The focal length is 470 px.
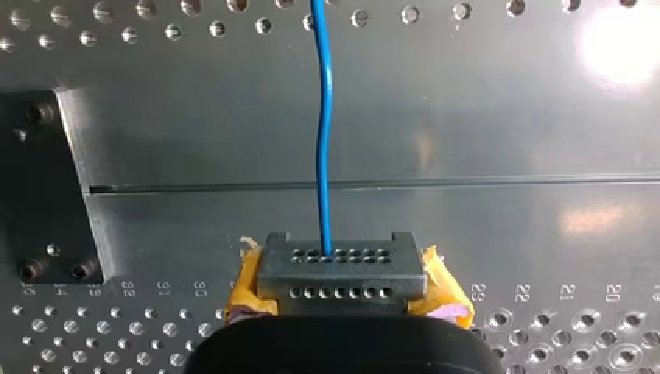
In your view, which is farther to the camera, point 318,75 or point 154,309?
point 154,309

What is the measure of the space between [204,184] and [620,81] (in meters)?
0.182

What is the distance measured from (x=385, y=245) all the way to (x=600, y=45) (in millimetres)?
128

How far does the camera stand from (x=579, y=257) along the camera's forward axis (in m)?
0.212

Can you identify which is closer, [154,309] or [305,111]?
[305,111]

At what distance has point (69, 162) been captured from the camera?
0.737 feet

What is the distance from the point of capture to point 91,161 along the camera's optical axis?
8.96 inches

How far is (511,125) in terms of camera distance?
0.196 m

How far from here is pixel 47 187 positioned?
231 mm

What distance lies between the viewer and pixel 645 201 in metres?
0.199

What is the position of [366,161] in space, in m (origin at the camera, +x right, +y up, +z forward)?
(0.015, 0.017, 0.209)

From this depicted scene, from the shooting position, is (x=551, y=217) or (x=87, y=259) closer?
(x=551, y=217)

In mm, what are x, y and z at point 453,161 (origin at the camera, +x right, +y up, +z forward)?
(53, 17, 204)

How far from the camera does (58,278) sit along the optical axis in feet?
0.811

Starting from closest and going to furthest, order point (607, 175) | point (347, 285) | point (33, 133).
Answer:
point (347, 285) < point (607, 175) < point (33, 133)

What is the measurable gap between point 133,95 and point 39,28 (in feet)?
0.161

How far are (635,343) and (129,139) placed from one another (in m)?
0.258

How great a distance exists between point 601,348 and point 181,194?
0.707 ft

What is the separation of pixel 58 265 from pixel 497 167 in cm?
22.3

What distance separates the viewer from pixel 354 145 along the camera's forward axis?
208 mm

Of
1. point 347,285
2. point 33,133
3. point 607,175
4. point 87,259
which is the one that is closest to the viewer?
point 347,285

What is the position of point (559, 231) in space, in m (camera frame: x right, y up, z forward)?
(0.101, -0.014, 0.209)

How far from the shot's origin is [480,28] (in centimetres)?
18.5
